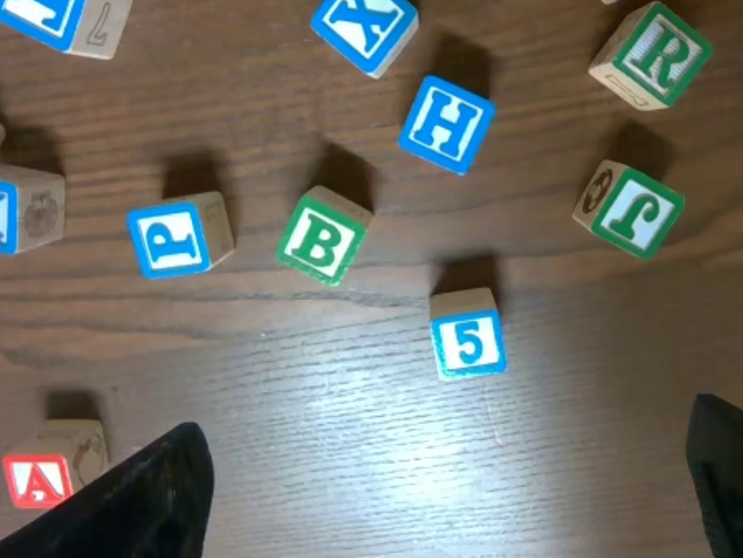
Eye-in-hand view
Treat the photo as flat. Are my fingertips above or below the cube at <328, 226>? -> Below
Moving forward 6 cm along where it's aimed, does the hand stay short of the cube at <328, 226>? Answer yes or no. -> Yes
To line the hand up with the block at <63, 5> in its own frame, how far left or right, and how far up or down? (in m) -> Left: 0.138 m, up: 0.074 m
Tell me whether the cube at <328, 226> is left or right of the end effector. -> Left
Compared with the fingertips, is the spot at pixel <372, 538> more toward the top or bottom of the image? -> Bottom
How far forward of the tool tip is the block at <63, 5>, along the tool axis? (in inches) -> Approx. 5.7 in
